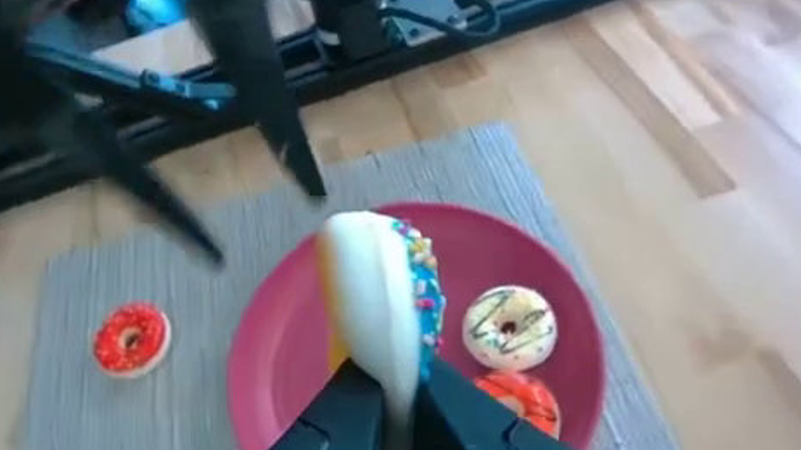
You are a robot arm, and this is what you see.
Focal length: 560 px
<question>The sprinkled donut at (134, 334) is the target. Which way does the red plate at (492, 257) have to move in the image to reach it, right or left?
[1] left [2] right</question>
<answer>1</answer>
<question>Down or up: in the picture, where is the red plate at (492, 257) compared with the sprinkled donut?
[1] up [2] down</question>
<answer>1</answer>
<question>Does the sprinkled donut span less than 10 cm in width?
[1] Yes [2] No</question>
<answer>1</answer>
